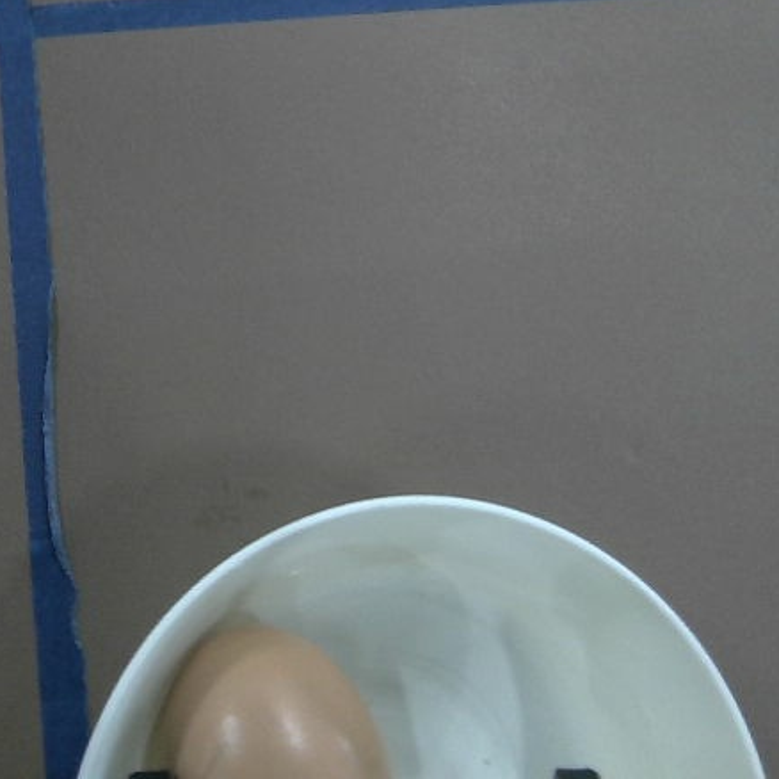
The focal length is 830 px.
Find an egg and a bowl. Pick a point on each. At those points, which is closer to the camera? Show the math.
Egg: pixel (260, 706), depth ≈ 14.9 cm
Bowl: pixel (505, 653), depth ≈ 18.6 cm
Depths: 14.9 < 18.6
Closer to the camera: egg
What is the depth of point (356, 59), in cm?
23.0
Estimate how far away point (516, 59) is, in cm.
23.5
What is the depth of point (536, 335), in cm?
21.5
